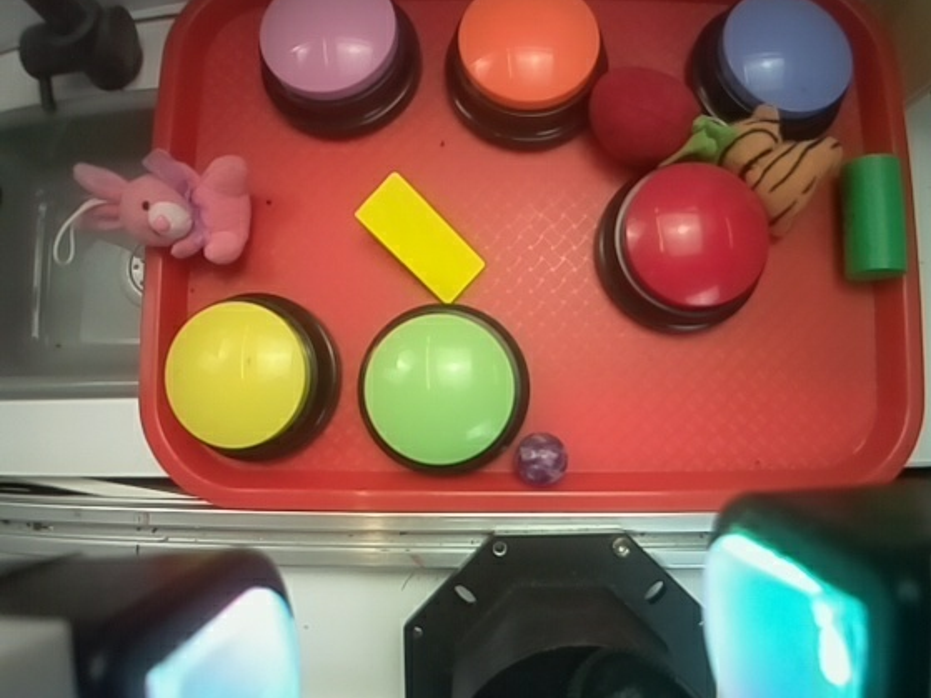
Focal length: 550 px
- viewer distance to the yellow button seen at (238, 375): 0.26 m
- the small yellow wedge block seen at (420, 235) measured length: 0.07 m
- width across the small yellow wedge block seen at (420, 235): 0.03 m
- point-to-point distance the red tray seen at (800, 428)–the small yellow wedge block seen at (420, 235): 0.22 m
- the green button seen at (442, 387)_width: 0.08 m
